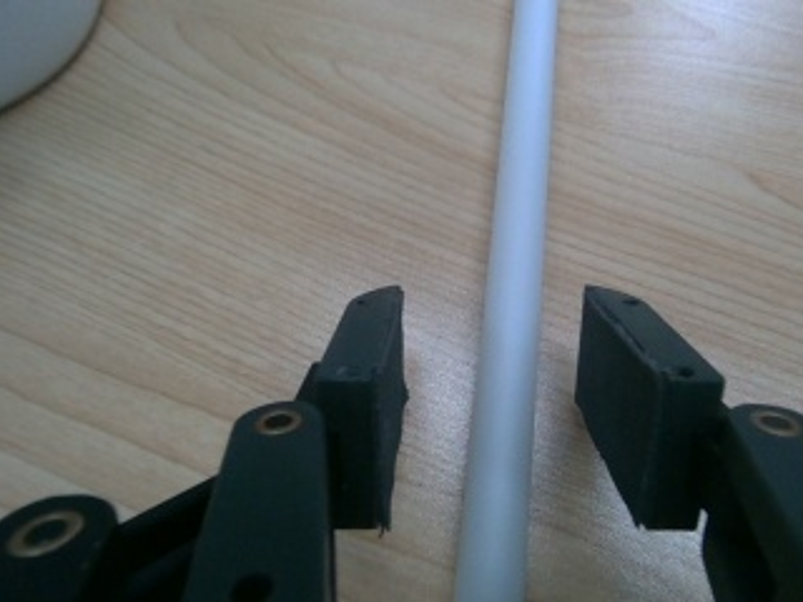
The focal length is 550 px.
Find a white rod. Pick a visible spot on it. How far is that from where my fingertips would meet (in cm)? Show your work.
Where the fingertips would meet: at (488, 332), depth ≈ 11.2 cm
White rod: at (493, 548), depth ≈ 9.4 cm
Ahead = object depth − fingertip depth = 9.4 − 11.2 = -1.8 cm
Right of the fingertips ≈ -0.1 cm
Down from the fingertips ≈ 3.6 cm
Total distance = √(ahead² + right² + down²) = √((-1.8)² + (-0.1)² + 3.6²) = 4.0 cm
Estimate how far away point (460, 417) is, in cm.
11.3
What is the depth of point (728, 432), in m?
0.07
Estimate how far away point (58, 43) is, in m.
0.15
